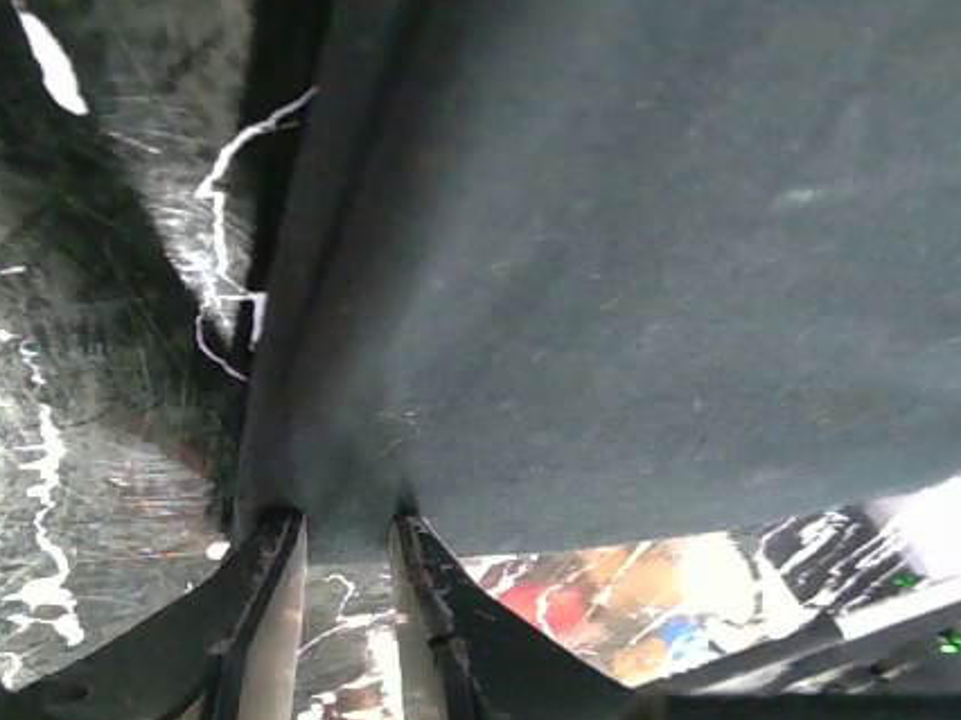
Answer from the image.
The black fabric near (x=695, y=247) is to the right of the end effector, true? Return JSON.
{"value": true}
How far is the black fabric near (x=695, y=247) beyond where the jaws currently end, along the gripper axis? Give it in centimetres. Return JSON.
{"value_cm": 1.6}
